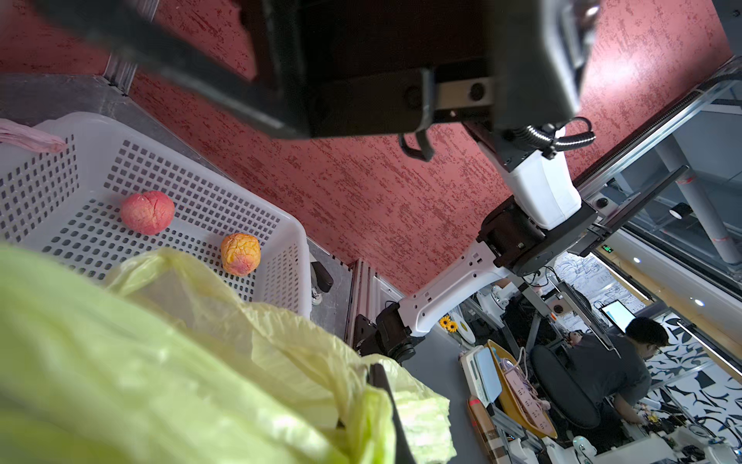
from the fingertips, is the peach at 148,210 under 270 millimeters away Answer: nope
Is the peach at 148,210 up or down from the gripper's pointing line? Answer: down
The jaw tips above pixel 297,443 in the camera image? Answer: yep
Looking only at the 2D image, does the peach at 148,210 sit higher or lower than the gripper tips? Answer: higher
